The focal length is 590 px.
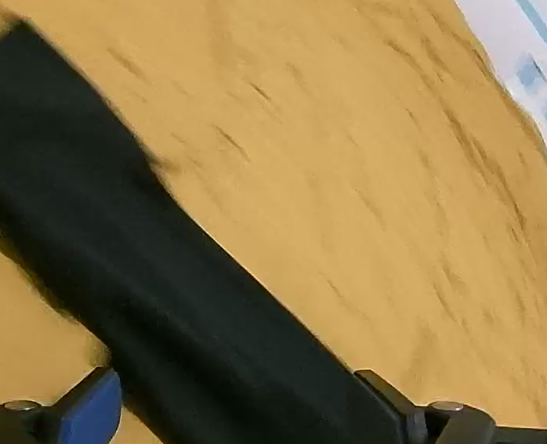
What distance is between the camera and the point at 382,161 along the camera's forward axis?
2.420 feet

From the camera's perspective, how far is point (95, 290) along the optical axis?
19.9cm

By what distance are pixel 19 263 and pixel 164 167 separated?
0.501 ft

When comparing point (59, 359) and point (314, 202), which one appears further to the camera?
point (314, 202)

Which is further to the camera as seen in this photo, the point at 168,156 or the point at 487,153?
the point at 487,153

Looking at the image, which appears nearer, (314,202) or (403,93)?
(314,202)

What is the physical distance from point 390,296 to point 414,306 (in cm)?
4.5

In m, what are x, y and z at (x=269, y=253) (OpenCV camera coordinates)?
(-0.002, 0.021, 0.387)

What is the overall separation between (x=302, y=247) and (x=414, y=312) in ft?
0.542

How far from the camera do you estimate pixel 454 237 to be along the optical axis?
820mm

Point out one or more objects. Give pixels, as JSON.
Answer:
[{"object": "dark pants", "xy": [107, 221]}]

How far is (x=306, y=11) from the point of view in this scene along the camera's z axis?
33.79 inches

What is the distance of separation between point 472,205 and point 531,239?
18.91 inches

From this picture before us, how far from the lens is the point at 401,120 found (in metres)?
0.988

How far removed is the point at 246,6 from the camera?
2.102 feet

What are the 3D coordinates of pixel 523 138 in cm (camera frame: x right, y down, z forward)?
(71.4, -24.0, 155.6)

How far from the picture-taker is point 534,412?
0.664 metres

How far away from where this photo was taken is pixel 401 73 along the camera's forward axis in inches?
47.62
